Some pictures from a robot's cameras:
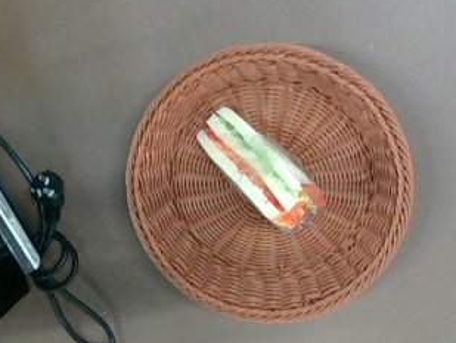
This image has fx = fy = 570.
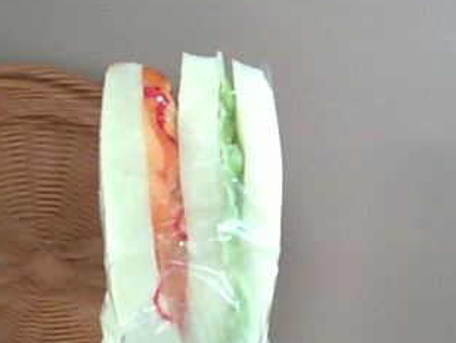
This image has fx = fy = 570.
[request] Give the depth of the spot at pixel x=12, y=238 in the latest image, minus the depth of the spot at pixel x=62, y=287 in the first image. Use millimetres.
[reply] -251 mm.
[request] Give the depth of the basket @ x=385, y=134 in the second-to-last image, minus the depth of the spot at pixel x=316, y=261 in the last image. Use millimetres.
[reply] 143 mm.
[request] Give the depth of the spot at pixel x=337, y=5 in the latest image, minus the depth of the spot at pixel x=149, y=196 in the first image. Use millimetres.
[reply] -241 mm.
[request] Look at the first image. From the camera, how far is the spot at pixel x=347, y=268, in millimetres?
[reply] Approximately 612 mm.
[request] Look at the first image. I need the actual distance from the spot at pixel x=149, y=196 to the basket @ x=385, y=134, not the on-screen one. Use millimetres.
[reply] Approximately 253 mm.
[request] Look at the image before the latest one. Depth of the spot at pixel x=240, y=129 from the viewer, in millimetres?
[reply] Approximately 570 mm.
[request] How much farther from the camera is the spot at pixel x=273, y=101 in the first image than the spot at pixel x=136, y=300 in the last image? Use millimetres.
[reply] 475 mm.
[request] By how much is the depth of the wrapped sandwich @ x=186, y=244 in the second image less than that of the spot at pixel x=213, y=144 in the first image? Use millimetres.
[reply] 453 mm.
